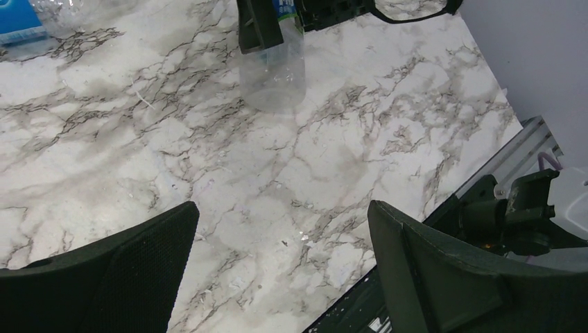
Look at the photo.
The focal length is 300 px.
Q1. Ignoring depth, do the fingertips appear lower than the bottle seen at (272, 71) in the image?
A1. yes

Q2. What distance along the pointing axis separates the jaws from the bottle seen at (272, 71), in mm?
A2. 250 mm

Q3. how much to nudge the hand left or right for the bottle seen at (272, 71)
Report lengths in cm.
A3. 2.0 cm left

